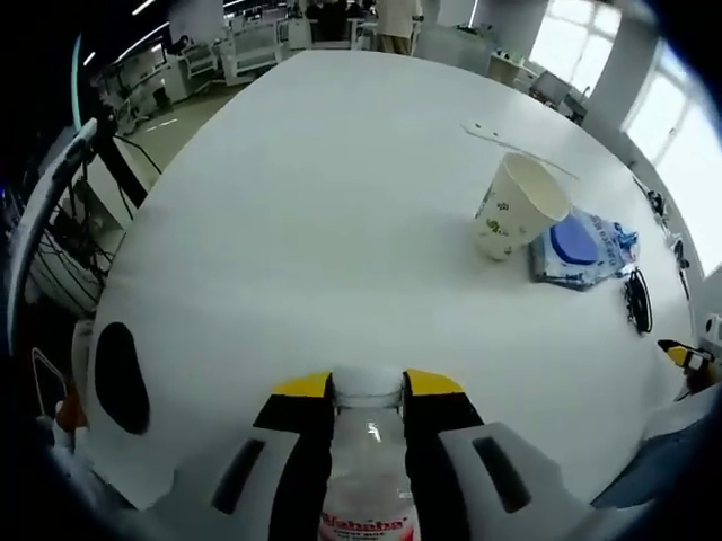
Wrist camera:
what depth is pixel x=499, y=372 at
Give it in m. 0.15
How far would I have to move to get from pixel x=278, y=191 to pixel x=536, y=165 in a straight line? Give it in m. 0.24
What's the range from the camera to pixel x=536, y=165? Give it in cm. 15
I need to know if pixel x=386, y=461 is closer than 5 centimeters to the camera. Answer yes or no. no
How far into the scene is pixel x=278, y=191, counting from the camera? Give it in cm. 22
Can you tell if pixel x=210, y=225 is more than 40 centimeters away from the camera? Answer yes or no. no
